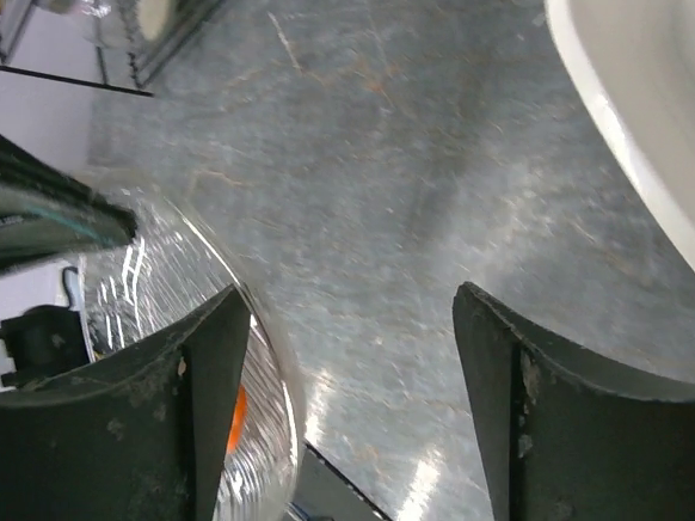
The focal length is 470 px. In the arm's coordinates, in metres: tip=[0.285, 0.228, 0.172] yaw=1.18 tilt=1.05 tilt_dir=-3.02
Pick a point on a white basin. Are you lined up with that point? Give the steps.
White basin: pixel (644, 19)
Going straight down, the gripper lands at: (526, 259)
Error right in the image ≈ 0.061 m
Error up in the image ≈ 0.114 m
Image right, in the arm's axes = (cos(yaw), sin(yaw)) = (cos(1.18), sin(1.18)) = (0.381, 0.925)
Image up, in the arm's axes = (-sin(yaw), cos(yaw)) = (-0.925, 0.381)
Move = error right × image right + error up × image up = 0.061 × (0.381, 0.925) + 0.114 × (-0.925, 0.381) = (-0.082, 0.100) m
New position = tip + move = (0.285, 0.228) + (-0.082, 0.100) = (0.203, 0.328) m
Distance to move = √((-0.082)² + 0.100²) = 0.129 m
Lined up (within 0.02 m)? 0.129 ≥ 0.02, so no
